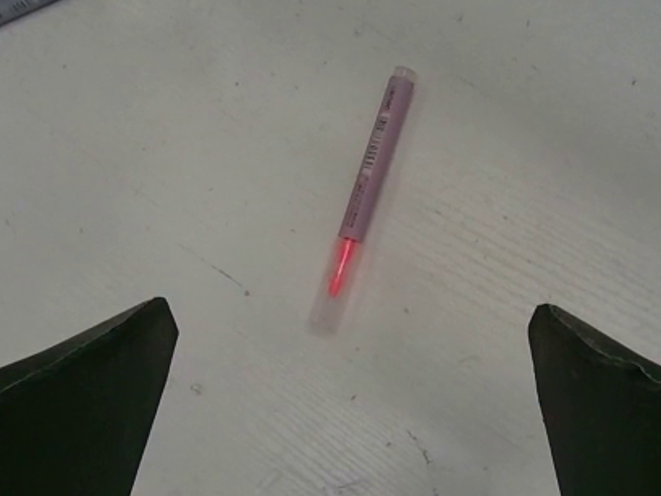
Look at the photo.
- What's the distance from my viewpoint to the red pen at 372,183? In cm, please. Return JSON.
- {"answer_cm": 27.5}
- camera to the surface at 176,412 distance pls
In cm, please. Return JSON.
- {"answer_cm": 28.9}
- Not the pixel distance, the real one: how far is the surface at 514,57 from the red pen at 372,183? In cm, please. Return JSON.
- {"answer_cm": 8.6}
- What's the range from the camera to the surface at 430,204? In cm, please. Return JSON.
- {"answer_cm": 27.6}
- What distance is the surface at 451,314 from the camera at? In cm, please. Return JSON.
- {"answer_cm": 26.8}
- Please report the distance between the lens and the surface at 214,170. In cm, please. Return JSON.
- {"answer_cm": 30.2}
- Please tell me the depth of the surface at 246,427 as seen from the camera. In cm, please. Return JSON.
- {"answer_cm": 28.1}
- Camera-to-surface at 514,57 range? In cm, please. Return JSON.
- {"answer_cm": 27.7}
